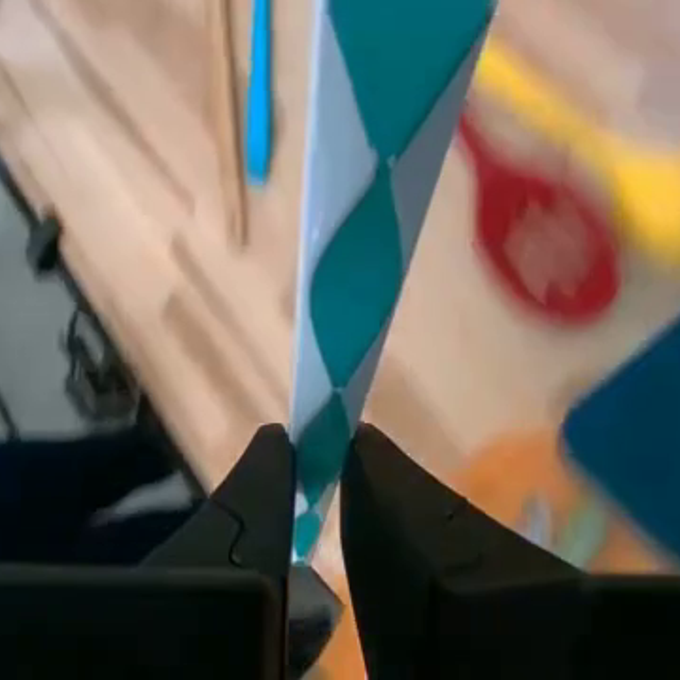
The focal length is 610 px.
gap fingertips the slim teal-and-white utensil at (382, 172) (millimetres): 58
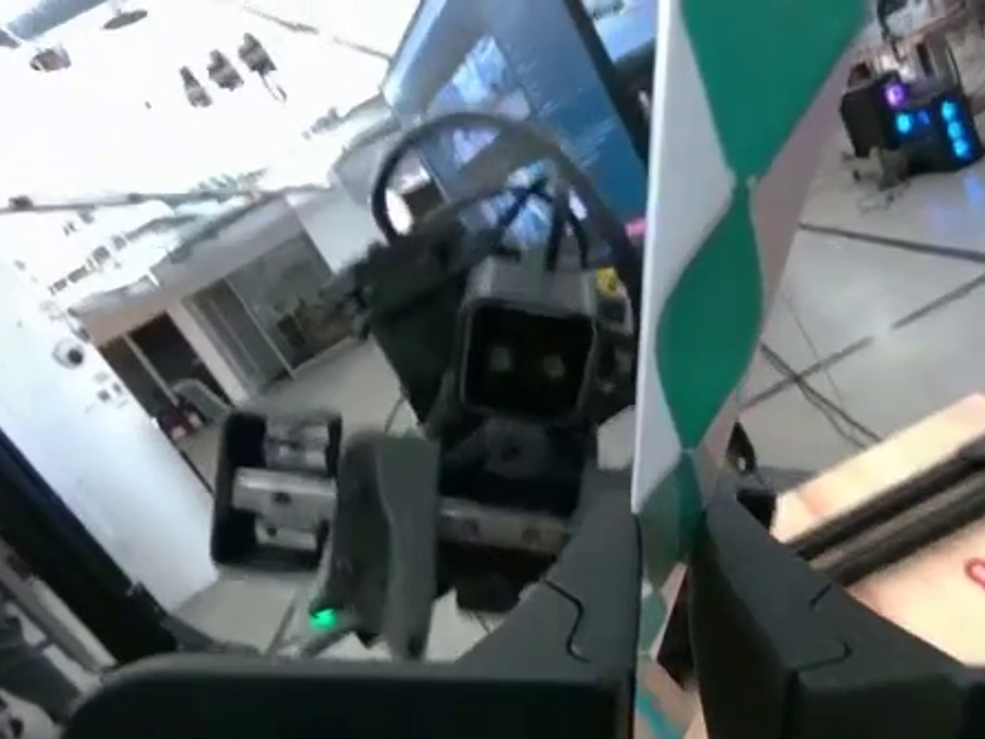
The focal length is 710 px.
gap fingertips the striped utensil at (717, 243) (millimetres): 55
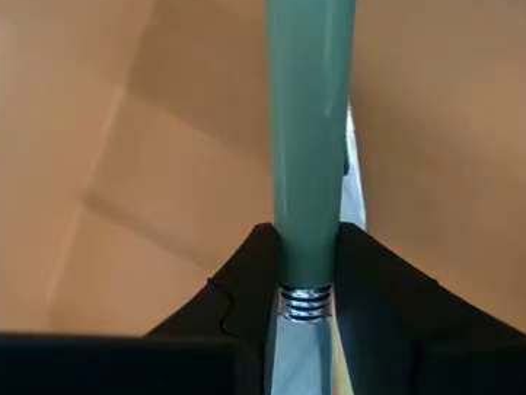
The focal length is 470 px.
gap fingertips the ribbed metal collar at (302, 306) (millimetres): 17
